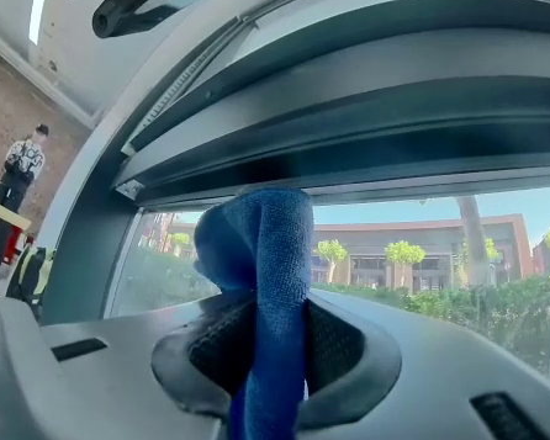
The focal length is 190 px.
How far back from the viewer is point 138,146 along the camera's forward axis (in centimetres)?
28.6

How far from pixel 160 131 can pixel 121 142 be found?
16.7 centimetres

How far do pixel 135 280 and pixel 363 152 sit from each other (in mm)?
433

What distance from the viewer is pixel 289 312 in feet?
0.294

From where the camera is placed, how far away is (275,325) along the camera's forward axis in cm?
9.1

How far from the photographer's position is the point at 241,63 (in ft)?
0.445

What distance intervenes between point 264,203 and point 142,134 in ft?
0.997

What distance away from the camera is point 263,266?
3.87 inches

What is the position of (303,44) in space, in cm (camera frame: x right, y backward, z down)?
(2.2, -10.7, -13.6)

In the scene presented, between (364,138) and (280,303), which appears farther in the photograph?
(364,138)

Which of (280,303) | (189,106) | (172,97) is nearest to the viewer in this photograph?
(280,303)

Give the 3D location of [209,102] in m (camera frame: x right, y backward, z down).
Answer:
(-0.074, -0.175, -0.127)

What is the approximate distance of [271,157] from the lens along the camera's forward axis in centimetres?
15.7

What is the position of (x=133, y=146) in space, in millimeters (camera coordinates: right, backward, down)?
(-276, -295, -136)

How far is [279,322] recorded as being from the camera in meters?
0.090

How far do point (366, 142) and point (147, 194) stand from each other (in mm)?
372

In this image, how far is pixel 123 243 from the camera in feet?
1.085

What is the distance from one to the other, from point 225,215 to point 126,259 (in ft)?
1.184

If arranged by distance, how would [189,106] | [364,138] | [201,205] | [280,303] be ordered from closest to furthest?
[280,303]
[364,138]
[189,106]
[201,205]

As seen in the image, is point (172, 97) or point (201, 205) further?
point (172, 97)

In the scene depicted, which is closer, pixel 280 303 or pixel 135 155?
pixel 280 303

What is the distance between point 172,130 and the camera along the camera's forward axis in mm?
214

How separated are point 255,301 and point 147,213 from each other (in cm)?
36.5
